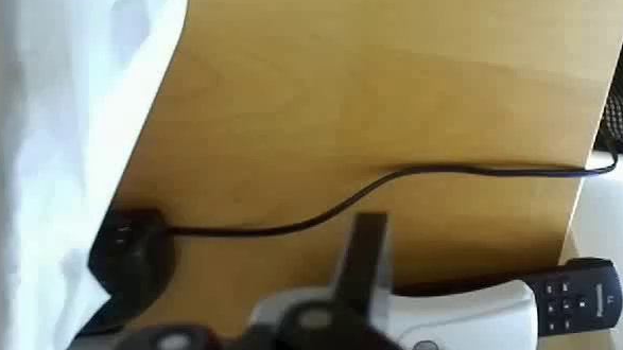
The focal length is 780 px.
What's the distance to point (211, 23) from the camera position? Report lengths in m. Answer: 0.432 metres
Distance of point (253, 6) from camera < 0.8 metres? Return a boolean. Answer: True
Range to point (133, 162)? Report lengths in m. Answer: 0.478 metres
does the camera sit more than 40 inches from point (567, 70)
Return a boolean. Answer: False
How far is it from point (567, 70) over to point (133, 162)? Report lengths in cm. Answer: 25.7 centimetres
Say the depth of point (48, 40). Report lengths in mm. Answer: 143 millimetres
